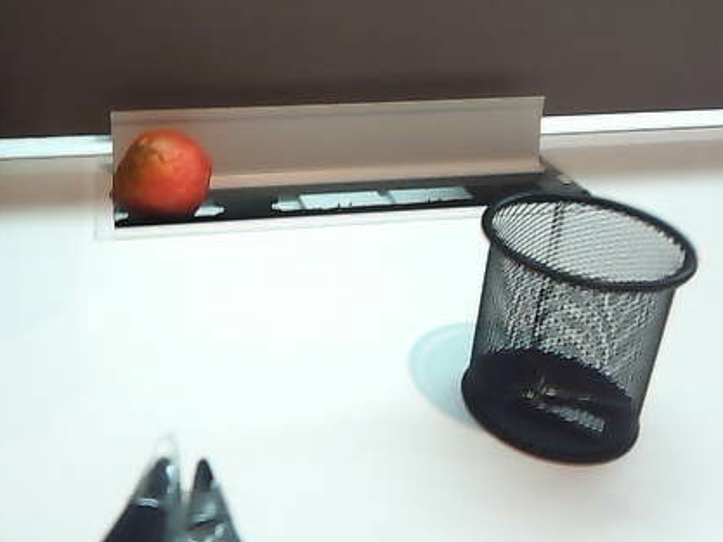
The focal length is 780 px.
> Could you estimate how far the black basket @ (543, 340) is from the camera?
Depth: 34.5 centimeters.
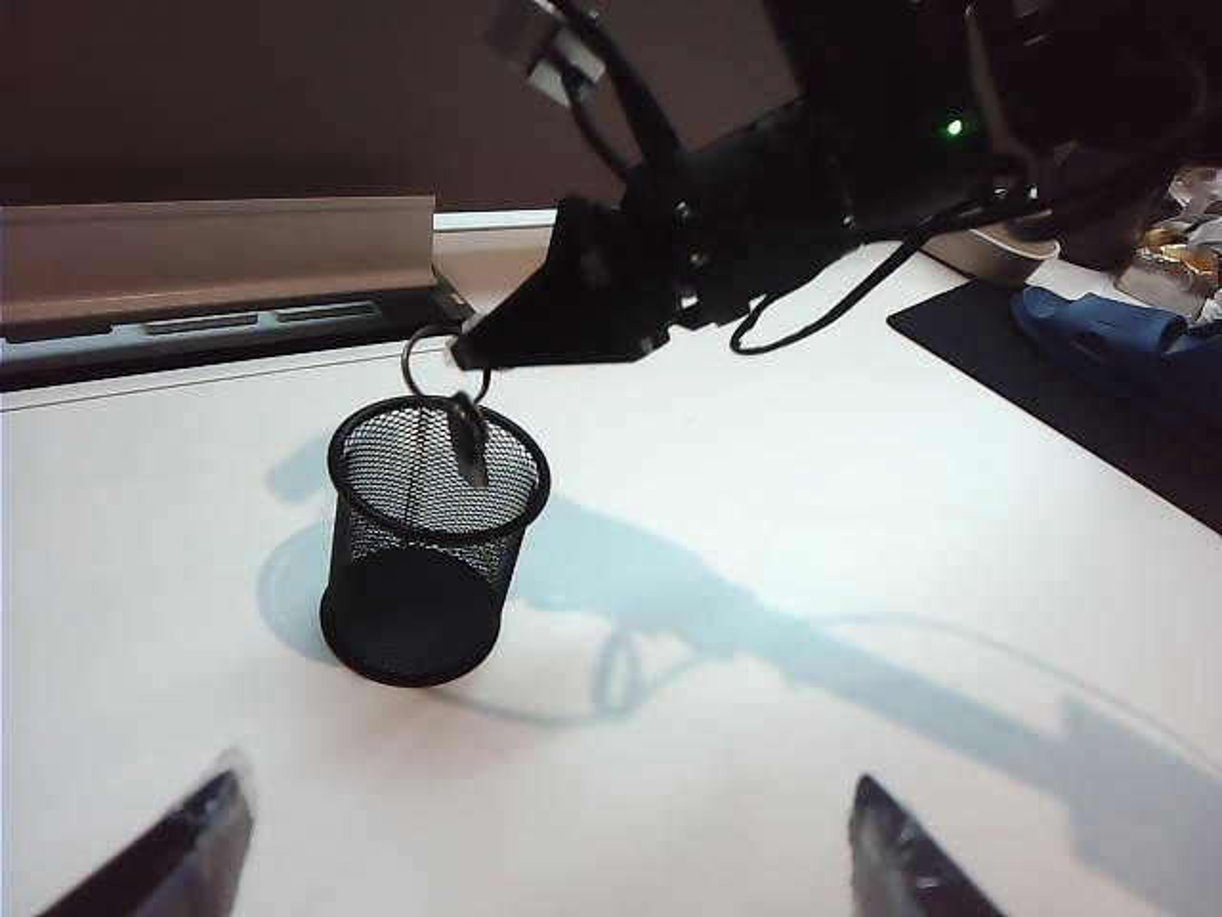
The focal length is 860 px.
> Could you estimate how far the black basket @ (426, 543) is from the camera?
Depth: 33.4 centimeters.
